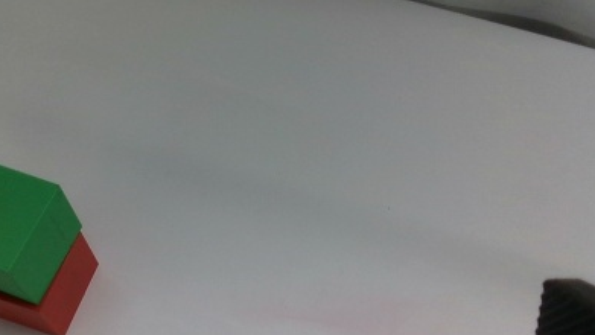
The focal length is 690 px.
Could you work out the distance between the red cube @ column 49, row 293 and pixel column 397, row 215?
About 222 mm

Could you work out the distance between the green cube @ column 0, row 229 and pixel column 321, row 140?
About 231 mm

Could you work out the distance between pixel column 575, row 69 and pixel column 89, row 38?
About 362 mm

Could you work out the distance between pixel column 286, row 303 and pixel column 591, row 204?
About 207 mm

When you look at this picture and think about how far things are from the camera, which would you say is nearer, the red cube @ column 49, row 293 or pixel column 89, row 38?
The red cube @ column 49, row 293

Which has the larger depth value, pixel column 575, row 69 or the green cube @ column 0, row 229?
Pixel column 575, row 69

